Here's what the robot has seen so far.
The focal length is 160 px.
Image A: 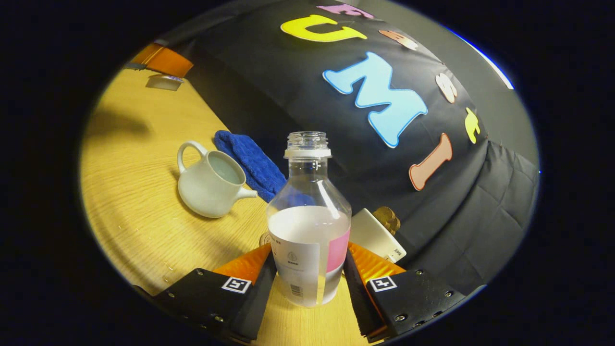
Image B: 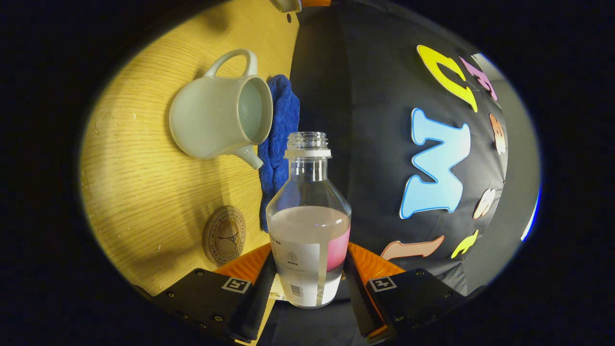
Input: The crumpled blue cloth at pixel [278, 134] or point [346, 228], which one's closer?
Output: point [346, 228]
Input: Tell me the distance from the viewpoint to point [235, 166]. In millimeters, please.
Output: 217 millimetres
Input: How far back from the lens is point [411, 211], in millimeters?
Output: 417 millimetres
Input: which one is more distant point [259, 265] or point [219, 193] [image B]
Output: point [219, 193]
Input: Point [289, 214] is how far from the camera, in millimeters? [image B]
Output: 87 millimetres
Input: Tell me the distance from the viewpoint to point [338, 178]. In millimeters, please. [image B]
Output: 428 millimetres
